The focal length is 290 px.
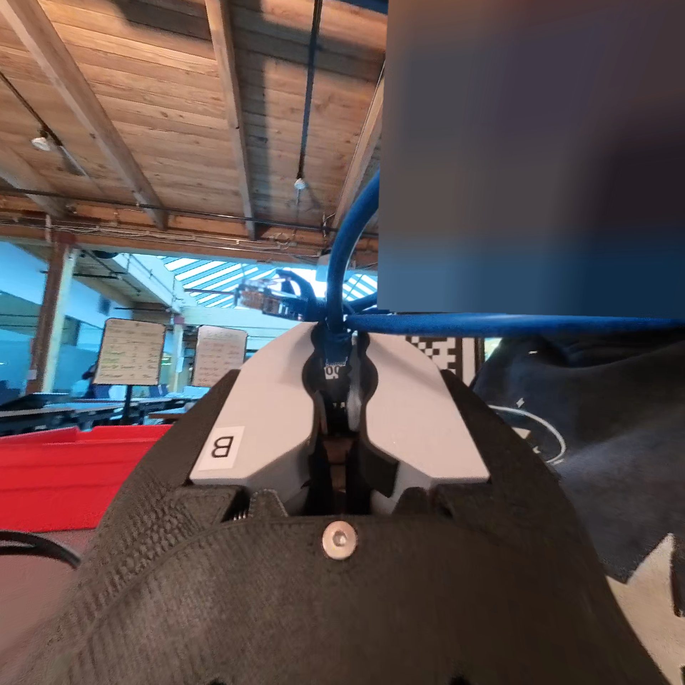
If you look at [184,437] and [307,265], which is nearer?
[184,437]

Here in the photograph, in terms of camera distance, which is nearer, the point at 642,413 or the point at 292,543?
the point at 292,543

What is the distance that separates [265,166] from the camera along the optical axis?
10.974 ft

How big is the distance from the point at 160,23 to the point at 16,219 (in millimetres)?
3500

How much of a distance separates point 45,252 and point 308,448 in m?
6.981

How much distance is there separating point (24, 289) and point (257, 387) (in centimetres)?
698.1

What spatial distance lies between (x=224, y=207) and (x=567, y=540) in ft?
15.778

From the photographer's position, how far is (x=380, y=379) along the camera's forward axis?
3.54 inches

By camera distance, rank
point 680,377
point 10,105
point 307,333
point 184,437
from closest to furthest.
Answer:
point 184,437 → point 307,333 → point 680,377 → point 10,105

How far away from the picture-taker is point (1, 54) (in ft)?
7.355

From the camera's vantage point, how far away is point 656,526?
111mm

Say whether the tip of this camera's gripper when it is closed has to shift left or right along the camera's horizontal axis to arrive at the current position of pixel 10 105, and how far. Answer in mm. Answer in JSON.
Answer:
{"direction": "left", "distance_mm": 3053}

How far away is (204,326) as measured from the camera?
1.513 metres

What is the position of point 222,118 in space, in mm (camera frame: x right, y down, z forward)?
(-1153, -2144, 2752)

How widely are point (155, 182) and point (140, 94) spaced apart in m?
1.234

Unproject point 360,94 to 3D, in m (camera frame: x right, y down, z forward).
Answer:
(0.161, -2.176, 2.524)

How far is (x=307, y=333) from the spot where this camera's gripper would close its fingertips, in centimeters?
3.5

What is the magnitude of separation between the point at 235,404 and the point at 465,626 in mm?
67

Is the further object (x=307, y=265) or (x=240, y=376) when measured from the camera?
(x=307, y=265)

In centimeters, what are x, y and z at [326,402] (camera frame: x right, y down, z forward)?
(-1.1, 4.2, 20.2)

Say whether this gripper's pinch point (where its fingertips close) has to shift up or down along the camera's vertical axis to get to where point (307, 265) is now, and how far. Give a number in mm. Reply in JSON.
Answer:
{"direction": "up", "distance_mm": 1217}

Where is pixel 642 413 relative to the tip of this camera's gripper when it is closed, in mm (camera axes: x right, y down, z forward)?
(152, 46, 1)

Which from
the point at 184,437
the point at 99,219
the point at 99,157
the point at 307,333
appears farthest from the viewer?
the point at 99,219

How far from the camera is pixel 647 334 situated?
0.516ft

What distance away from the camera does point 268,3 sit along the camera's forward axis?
192.8 cm

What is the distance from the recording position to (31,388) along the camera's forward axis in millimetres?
3553

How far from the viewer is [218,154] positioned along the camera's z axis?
3183mm
